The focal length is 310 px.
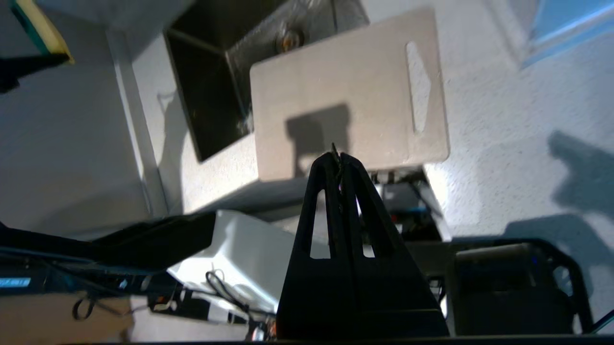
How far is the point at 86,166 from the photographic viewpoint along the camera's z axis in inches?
29.24

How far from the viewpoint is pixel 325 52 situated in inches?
23.33

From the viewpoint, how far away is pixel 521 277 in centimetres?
27.1

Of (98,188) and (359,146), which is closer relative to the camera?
(359,146)

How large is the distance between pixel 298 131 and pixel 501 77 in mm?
349

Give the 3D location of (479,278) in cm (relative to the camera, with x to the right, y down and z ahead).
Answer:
(16.0, 9.7, 28.6)

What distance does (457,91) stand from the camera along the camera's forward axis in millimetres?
473

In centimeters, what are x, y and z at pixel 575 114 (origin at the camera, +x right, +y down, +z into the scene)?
(34.8, -7.8, 39.6)

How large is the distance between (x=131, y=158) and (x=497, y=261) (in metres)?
0.860

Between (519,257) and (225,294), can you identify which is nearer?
(519,257)

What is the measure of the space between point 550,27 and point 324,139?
1.173ft

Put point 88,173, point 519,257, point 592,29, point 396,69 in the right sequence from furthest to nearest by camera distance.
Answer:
point 88,173 > point 396,69 > point 592,29 > point 519,257

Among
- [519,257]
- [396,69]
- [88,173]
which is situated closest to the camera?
[519,257]

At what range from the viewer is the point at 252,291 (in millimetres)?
396

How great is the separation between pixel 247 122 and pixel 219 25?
290 millimetres

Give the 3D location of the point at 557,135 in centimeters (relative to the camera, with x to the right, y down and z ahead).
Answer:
(33.1, -5.2, 40.3)

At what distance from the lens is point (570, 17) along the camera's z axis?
34.4 centimetres

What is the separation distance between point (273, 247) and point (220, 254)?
0.081 meters

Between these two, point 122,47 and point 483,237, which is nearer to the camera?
point 483,237

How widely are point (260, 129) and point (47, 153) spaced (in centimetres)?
49.1

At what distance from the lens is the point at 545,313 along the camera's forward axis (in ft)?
0.852

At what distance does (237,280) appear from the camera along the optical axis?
38.8cm

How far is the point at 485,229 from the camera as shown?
17.15 inches
